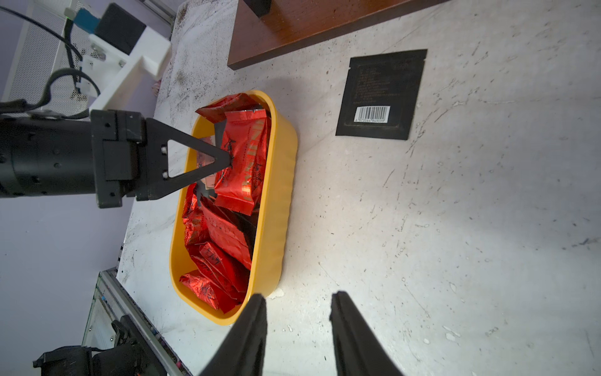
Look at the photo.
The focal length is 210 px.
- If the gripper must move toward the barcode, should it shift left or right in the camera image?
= right
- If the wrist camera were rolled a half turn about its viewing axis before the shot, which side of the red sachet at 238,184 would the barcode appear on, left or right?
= left
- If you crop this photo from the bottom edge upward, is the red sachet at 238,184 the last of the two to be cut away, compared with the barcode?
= no
